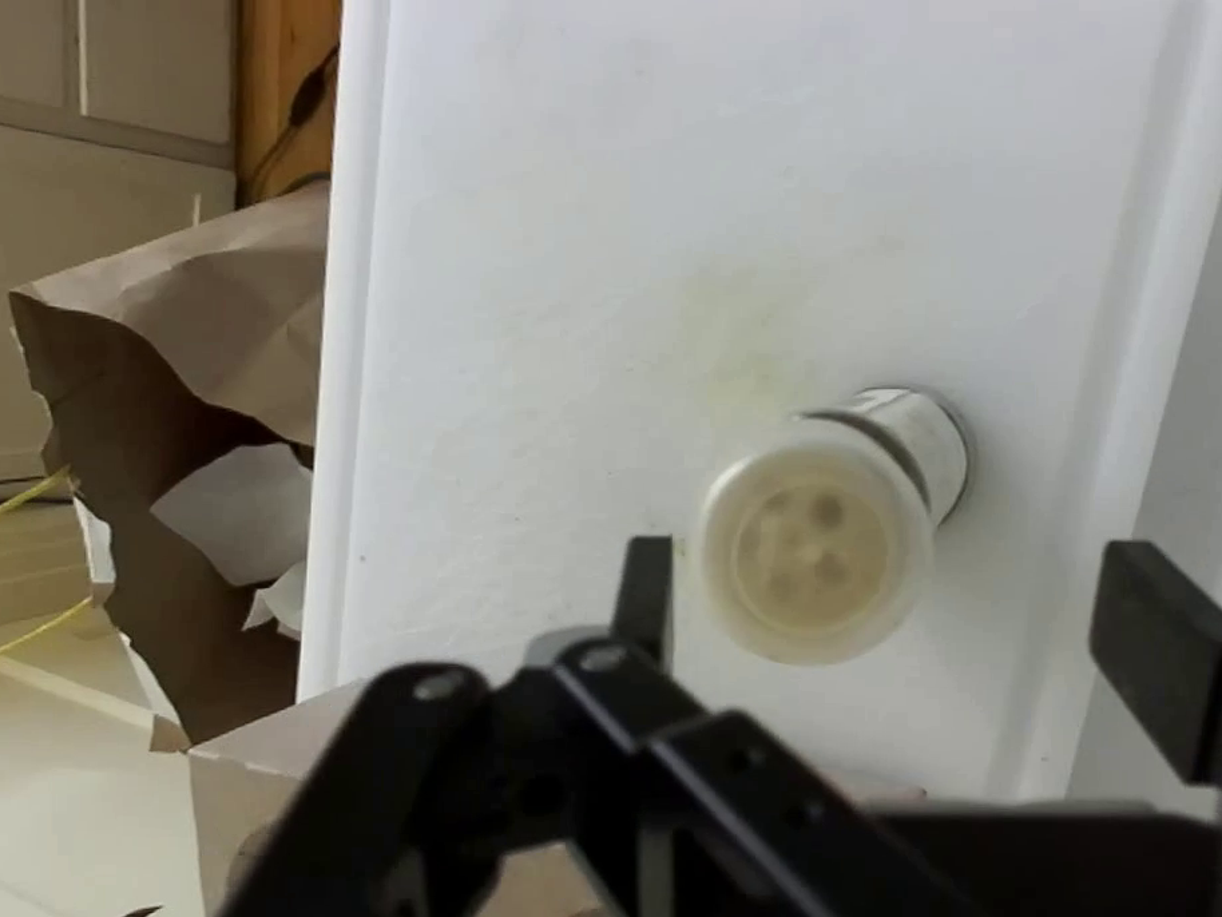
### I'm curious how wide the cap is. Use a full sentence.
From the image, the width of the cap is estimated at 4.3 centimeters.

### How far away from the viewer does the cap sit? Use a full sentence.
The estimated depth of the cap from the camera is 17.7 centimeters.

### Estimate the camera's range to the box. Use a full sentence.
The range from the camera to the box is 29.6 centimeters.

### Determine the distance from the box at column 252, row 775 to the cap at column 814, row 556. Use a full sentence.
The distance from the box to the cap is 21.0 centimeters.

